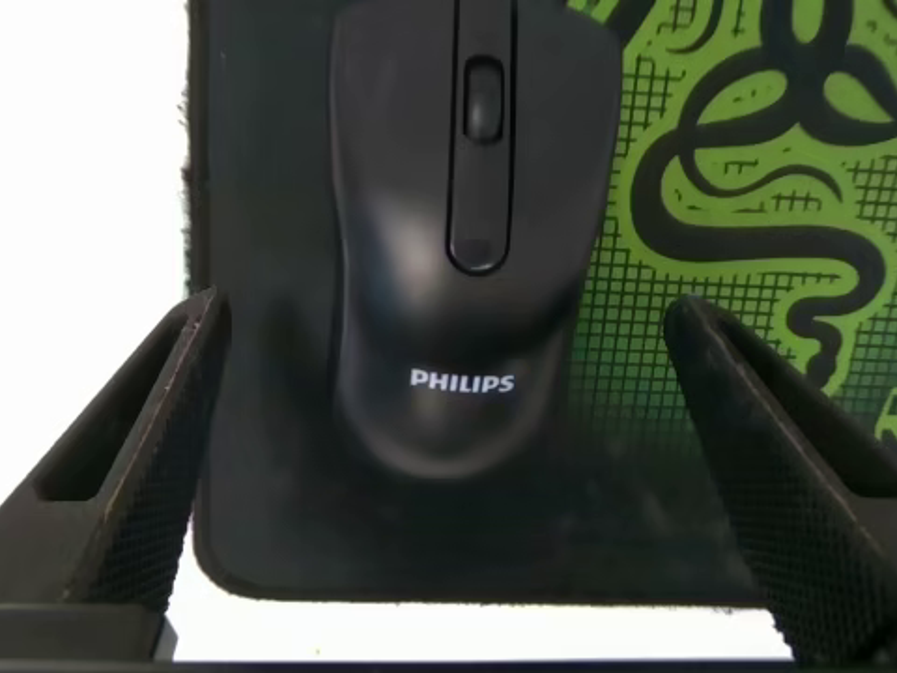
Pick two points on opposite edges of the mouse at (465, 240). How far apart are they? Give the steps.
Actual size ≈ 4.8 cm
Edges: (339, 240), (595, 240)
Apparent size = 595 − 339 = 256 px
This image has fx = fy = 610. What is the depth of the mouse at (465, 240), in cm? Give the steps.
Depth = focal length × actual size / apparent size = 610 × 4.8 / 256 = 11.4 cm
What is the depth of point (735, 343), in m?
0.101
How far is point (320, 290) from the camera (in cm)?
14.8
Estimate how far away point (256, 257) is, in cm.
14.5
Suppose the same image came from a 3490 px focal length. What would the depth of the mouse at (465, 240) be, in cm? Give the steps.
Depth = focal length × actual size / apparent size = 3490 × 4.8 / 256 = 65.4 cm
